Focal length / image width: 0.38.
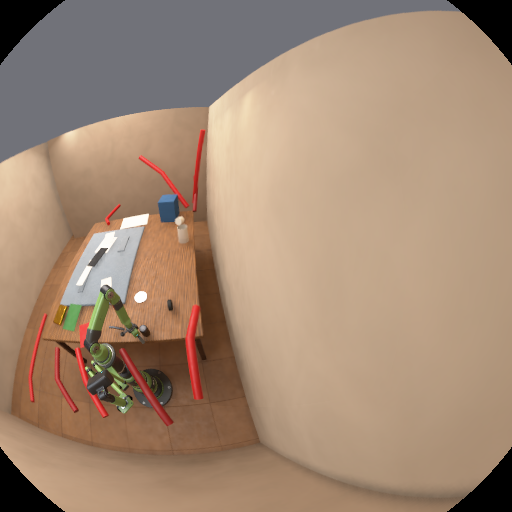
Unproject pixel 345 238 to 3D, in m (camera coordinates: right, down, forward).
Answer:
(0.126, -0.025, 0.250)

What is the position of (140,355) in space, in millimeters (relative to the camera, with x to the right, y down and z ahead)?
(-1248, 1075, 1626)

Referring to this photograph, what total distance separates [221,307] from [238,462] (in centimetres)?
177.6

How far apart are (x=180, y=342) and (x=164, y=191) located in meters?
2.603

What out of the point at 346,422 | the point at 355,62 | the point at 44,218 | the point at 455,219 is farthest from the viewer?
the point at 44,218

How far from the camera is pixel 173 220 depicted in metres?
2.303

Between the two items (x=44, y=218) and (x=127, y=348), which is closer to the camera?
(x=127, y=348)

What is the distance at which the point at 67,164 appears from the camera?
78.24 inches

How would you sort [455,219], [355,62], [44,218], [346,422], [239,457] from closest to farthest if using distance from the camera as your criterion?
[455,219], [355,62], [346,422], [239,457], [44,218]

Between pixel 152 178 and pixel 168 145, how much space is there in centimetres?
65.5

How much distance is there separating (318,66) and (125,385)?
142.0cm

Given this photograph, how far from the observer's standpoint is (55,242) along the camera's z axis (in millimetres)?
2314

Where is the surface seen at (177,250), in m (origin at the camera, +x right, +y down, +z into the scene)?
(-0.828, -0.058, 1.916)

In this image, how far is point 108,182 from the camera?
2.580 m

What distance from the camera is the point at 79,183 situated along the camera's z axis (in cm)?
232.0

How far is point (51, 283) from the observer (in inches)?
76.60

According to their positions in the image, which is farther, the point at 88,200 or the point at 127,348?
the point at 88,200

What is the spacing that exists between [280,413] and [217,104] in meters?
2.275

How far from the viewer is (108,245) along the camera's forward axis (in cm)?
179.1

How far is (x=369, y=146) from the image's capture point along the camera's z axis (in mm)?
177

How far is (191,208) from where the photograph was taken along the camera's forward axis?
3500mm

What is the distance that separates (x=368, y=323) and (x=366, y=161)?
206 mm

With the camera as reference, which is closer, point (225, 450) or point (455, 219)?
point (455, 219)
